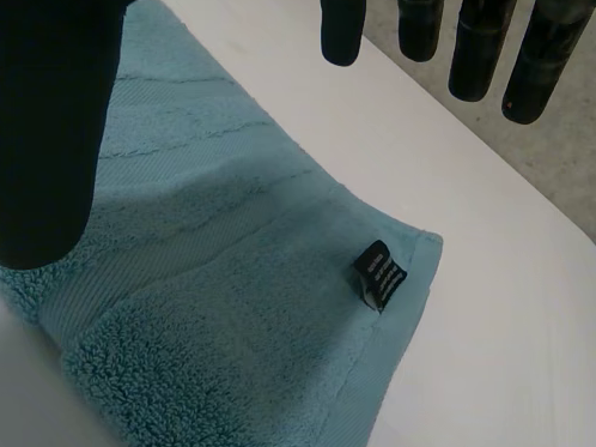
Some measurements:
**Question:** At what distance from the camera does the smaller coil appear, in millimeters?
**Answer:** not in view

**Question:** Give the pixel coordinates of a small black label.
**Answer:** (x=379, y=272)

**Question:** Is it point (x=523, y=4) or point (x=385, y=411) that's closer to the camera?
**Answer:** point (x=385, y=411)

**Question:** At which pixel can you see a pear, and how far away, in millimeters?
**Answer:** no pear in view

